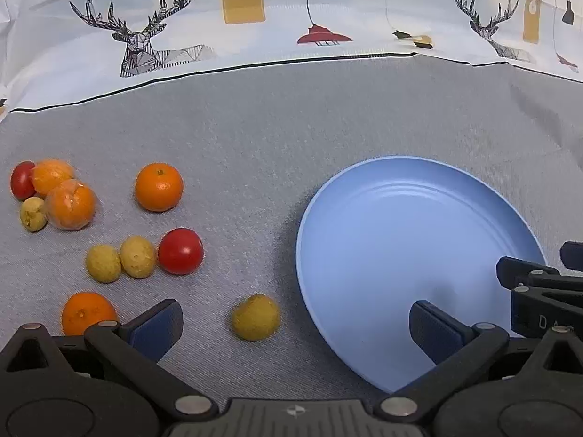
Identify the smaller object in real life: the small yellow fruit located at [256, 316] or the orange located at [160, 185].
The small yellow fruit.

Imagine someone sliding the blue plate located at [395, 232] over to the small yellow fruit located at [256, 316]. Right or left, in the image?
Left.

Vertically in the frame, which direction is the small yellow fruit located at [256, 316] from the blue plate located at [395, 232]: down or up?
Down.

